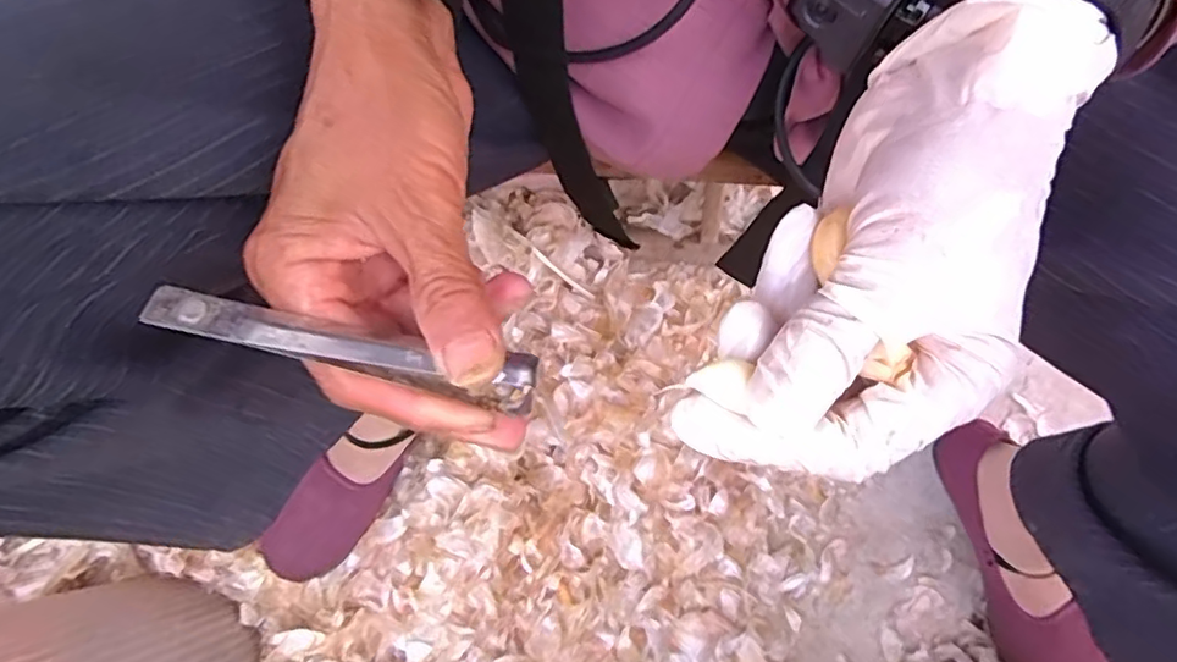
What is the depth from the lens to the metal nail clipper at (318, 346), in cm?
20.9
